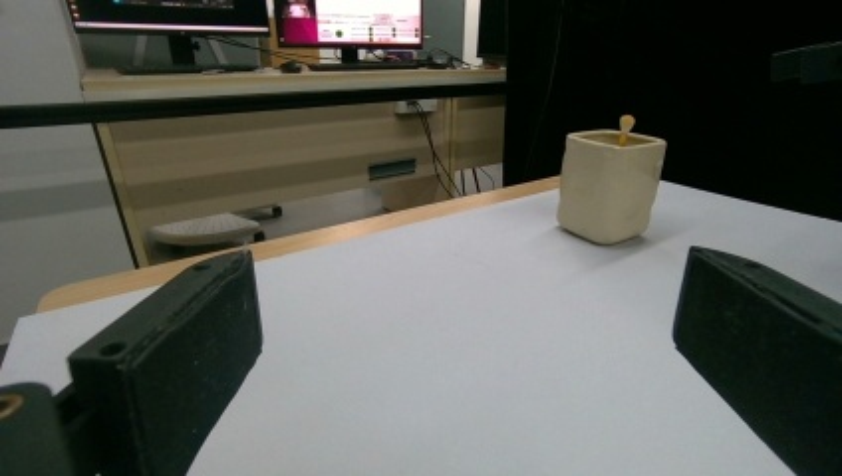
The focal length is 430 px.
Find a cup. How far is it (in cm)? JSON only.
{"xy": [608, 171], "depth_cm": 42.7}
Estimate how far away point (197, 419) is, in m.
0.07
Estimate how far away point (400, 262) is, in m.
0.43
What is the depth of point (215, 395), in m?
0.07
